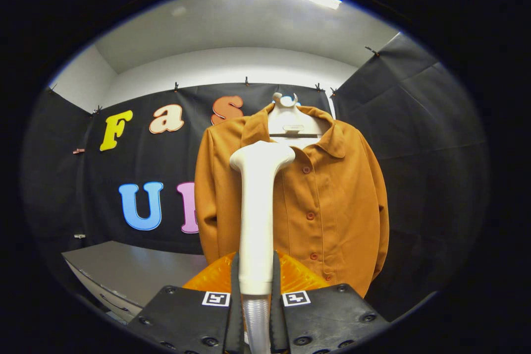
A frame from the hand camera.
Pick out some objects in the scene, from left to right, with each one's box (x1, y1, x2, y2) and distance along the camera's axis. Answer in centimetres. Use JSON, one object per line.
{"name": "black curtain", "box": [78, 83, 330, 254], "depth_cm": 76.8}
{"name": "blue letter", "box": [118, 181, 163, 231], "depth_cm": 70.3}
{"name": "yellow letter", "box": [149, 104, 184, 134], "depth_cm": 80.9}
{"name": "pink letter", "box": [176, 182, 199, 234], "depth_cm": 78.9}
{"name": "brown button shirt", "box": [195, 103, 389, 296], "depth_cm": 29.0}
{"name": "orange letter", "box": [211, 96, 244, 124], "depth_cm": 87.5}
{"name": "white garment hanger", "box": [268, 92, 330, 138], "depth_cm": 34.0}

